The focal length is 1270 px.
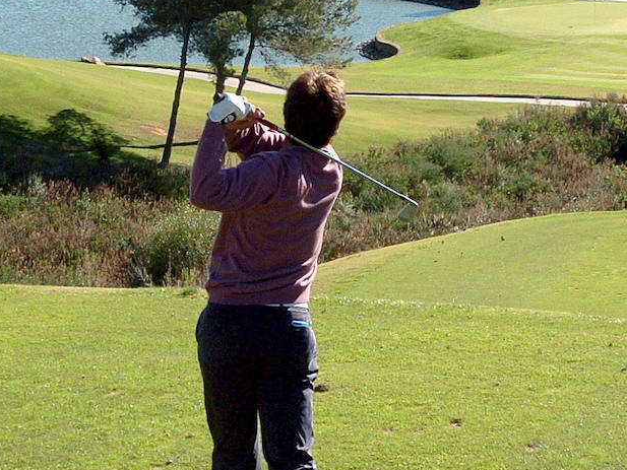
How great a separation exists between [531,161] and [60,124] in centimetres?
1318

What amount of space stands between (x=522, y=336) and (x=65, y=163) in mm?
22449

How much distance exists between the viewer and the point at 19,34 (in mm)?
69523

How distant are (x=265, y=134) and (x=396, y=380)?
412cm

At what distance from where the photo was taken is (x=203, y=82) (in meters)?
47.8

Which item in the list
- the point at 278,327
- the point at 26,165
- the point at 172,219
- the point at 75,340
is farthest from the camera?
the point at 26,165

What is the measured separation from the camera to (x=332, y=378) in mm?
9691

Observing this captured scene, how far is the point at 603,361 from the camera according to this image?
398 inches

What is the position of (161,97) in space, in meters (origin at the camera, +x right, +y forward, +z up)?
(-4.98, 41.35, 4.48)

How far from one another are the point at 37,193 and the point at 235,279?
23151 millimetres

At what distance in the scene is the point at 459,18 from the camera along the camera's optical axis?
65.6m

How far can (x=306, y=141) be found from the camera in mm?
5764

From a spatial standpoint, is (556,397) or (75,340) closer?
(556,397)

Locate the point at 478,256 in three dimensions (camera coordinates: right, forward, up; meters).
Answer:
(2.44, 18.74, -0.32)

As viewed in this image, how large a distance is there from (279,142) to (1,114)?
31.2m

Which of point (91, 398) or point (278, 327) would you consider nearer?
point (278, 327)

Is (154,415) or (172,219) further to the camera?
(172,219)

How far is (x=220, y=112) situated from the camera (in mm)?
5535

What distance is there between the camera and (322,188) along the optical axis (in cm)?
578

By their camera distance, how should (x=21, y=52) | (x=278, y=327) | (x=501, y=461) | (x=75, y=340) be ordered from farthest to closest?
(x=21, y=52)
(x=75, y=340)
(x=501, y=461)
(x=278, y=327)

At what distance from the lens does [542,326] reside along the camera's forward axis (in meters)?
11.8

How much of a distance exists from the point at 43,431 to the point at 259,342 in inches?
133

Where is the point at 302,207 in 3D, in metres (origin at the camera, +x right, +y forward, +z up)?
(-0.05, 5.68, 0.12)
